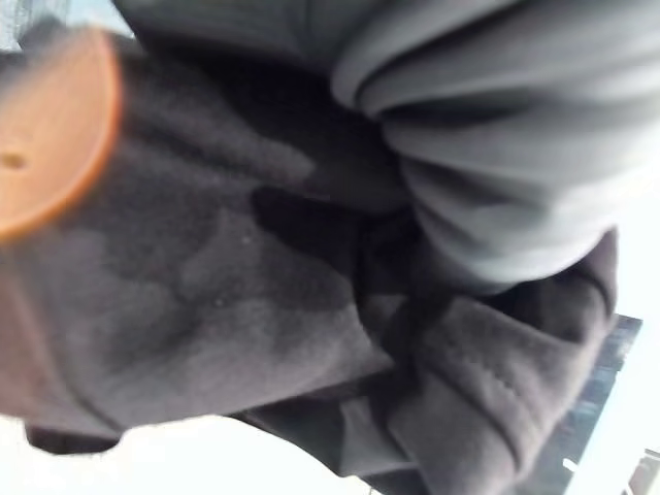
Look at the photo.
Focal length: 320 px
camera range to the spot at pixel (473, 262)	7.0 centimetres
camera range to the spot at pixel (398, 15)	4.1 centimetres
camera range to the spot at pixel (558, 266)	6.6 centimetres
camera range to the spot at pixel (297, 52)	6.5 centimetres
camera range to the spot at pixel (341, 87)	5.5 centimetres
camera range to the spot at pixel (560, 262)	6.5 centimetres
